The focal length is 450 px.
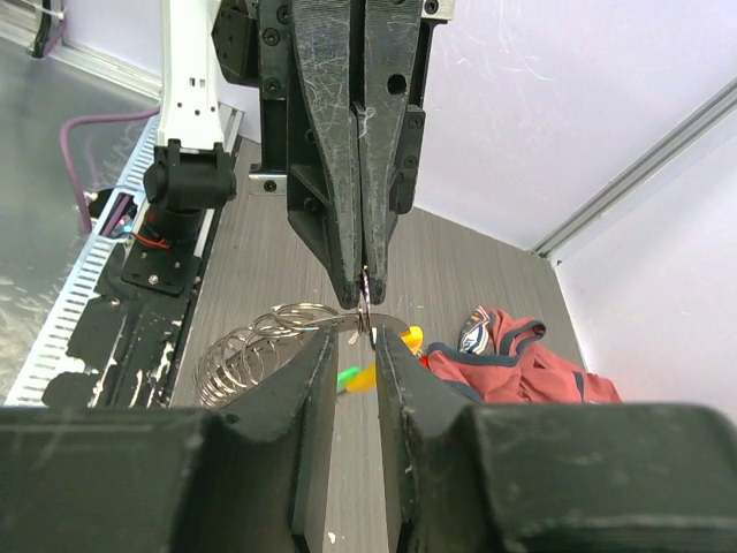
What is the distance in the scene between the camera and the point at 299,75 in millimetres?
161

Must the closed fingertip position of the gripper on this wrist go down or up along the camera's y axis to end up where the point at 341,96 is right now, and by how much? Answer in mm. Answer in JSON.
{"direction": "up", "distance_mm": 84}

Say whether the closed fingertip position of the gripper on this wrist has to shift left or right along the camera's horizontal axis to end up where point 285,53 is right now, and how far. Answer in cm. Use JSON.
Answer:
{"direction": "left", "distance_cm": 2.8}

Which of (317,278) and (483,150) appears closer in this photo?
(317,278)

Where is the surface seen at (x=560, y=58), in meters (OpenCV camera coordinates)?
(0.320, -0.361, 0.723)

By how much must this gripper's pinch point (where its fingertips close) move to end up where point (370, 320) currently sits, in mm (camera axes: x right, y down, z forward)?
(5, -4, 5)

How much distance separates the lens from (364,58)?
0.164 metres

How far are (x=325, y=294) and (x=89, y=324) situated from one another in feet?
0.977

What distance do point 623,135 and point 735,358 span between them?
0.426 metres

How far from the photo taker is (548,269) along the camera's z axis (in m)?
0.991

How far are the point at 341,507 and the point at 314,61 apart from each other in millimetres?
467

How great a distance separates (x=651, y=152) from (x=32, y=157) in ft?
3.310

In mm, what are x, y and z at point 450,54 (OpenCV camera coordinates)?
(142, -363, 720)

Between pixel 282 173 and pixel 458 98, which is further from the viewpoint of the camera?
pixel 458 98

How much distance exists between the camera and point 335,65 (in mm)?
161

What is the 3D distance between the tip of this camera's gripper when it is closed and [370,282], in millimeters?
18

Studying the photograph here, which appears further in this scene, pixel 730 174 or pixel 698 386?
pixel 730 174

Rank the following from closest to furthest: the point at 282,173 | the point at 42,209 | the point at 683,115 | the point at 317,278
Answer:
the point at 282,173, the point at 42,209, the point at 317,278, the point at 683,115

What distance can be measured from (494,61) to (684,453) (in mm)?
810

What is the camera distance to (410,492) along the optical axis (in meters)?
0.060

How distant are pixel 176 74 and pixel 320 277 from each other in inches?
12.76

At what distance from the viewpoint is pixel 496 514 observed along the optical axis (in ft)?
0.109

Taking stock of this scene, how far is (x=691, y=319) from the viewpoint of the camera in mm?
728

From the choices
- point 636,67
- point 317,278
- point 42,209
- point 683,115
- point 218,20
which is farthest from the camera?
point 683,115

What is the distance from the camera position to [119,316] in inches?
19.61

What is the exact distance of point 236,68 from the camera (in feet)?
0.946

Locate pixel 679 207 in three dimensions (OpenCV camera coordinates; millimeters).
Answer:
(568, -132, 800)
